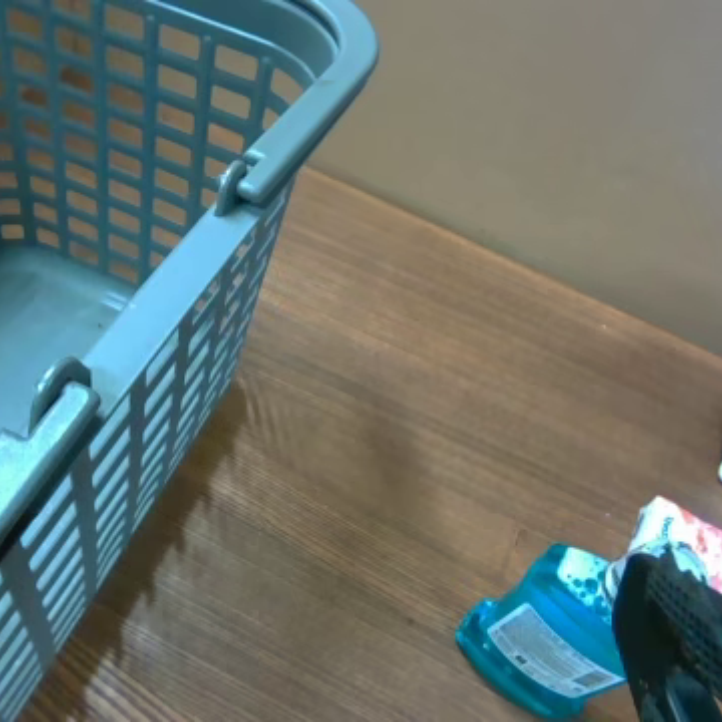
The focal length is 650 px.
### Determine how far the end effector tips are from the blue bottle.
around 303 millimeters

